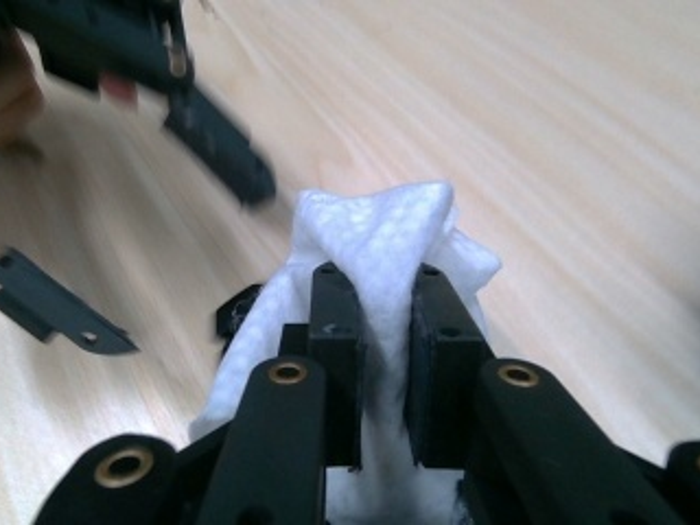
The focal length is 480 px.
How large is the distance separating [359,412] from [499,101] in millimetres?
189

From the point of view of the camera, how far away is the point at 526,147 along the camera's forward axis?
0.675 feet

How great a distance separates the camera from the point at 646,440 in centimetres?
14.2

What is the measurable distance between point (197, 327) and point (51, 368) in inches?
1.85

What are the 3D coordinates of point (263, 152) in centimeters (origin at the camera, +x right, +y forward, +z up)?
(-3.7, 20.0, 4.7)

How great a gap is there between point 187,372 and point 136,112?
129 mm

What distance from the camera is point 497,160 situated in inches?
7.91

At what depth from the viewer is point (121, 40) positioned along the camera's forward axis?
125mm

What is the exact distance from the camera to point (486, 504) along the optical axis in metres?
0.06

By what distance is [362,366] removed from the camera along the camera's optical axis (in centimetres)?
7.4

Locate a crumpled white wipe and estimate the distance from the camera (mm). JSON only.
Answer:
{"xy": [379, 232], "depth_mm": 85}

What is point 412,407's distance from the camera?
79 mm

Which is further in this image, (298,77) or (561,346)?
(298,77)

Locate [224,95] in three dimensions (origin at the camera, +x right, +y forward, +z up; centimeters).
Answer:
(-5.9, 21.8, 7.8)

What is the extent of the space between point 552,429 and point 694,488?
0.01 m

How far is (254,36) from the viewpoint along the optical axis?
244mm

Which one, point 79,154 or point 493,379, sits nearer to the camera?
point 493,379

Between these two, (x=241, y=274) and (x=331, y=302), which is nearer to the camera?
(x=331, y=302)
